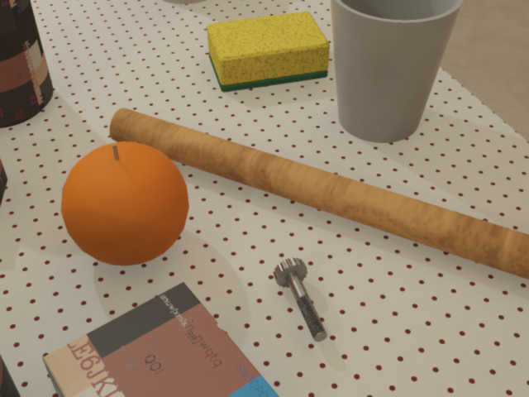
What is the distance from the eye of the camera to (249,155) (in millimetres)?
436

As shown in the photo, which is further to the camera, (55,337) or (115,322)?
(55,337)

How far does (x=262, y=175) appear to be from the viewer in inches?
16.94

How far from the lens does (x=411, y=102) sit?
458 millimetres

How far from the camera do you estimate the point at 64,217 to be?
1.221ft

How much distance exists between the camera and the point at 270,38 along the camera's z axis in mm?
532

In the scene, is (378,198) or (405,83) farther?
(405,83)

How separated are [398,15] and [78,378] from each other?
33.3 cm

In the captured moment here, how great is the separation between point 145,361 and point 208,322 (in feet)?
0.119

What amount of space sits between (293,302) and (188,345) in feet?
0.257

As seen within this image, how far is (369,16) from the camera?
1.345ft

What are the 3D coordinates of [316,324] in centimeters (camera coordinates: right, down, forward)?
(2.8, 6.7, 35.4)

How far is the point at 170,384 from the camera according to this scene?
0.309 m

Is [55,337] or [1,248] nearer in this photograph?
[55,337]

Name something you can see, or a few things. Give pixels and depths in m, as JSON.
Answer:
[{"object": "sponge", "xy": [267, 51], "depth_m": 0.518}]

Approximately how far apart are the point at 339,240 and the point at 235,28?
0.220 metres

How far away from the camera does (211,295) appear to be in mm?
384

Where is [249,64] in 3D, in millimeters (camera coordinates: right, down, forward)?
(-12, -104, 519)
